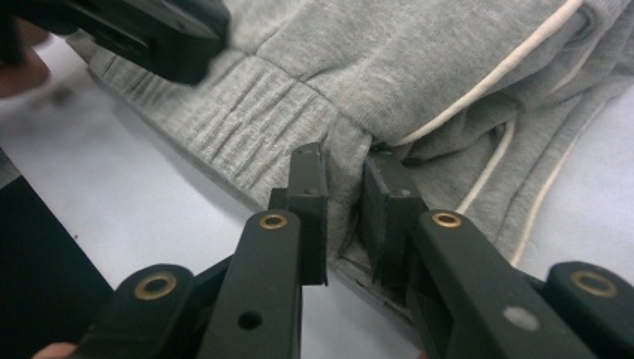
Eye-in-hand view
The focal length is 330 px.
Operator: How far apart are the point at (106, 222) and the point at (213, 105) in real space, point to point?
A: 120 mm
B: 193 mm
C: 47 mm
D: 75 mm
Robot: D
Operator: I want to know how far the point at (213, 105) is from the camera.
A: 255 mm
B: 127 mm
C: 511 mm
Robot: B
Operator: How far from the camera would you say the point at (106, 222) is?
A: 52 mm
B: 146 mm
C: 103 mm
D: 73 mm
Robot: B
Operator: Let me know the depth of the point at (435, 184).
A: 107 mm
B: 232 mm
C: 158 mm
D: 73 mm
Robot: A
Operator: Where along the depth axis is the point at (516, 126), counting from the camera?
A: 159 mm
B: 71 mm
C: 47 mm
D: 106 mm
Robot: D
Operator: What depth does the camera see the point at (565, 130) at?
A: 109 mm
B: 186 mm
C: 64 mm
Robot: A
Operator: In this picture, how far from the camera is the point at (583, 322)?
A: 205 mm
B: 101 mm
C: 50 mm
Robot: C
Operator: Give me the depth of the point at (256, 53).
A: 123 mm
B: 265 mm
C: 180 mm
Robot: A
